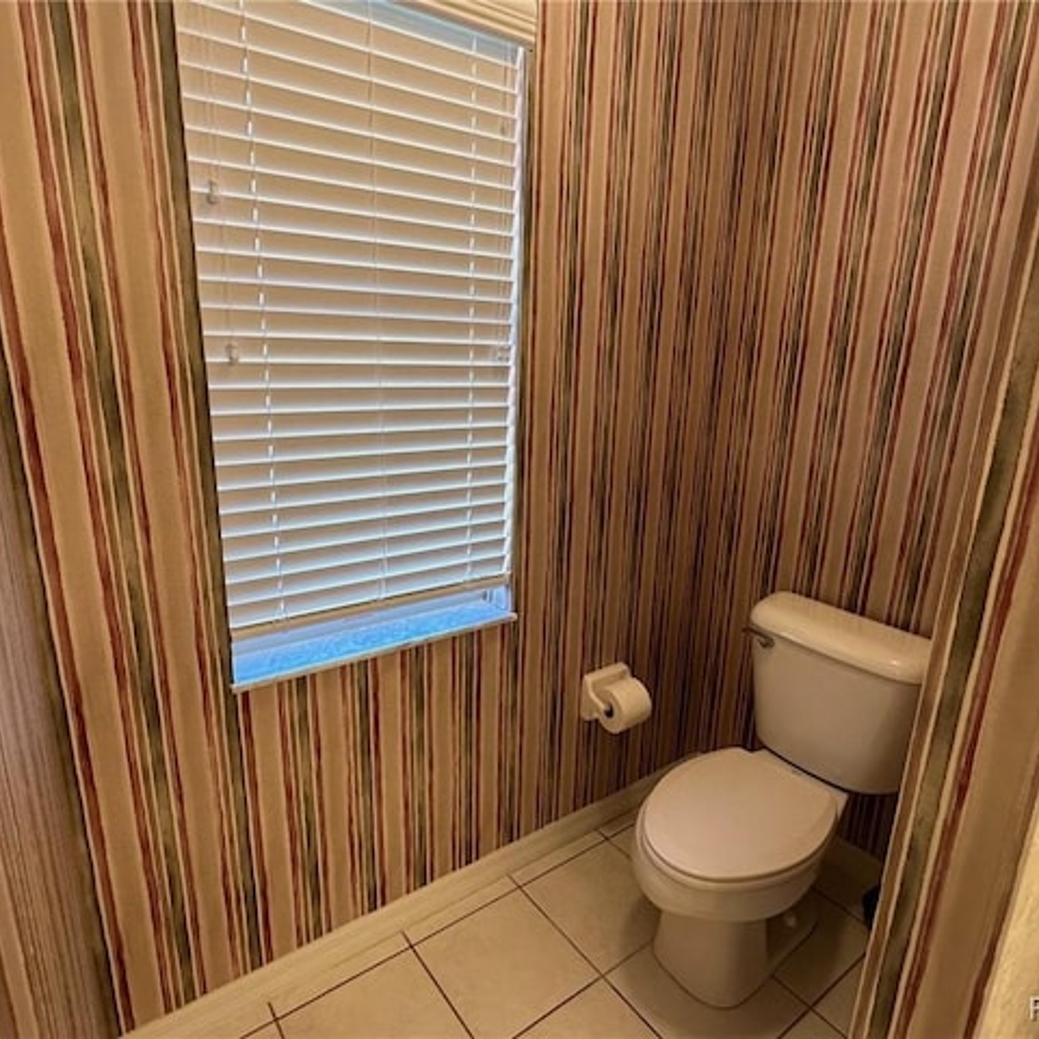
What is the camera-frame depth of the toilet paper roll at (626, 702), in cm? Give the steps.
Edge pixels: (626, 678), (625, 731)
Physical size parallel to the image plane ≈ 14.1 cm
Size in the image = √((626 − 625)² + (731 − 678)²) = 53 px
Focal length ≈ 670 px
Depth = focal length × physical size / size in the image = 670 × 14.1 / 53 = 178.2 cm
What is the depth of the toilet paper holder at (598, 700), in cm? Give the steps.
Edge pixels: (609, 664), (609, 717)
Physical size parallel to the image plane ≈ 14.3 cm
Size in the image = 717 − 664 = 53 px
Depth = focal length × physical size / size in the image = 670 × 14.3 / 53 = 180.8 cm
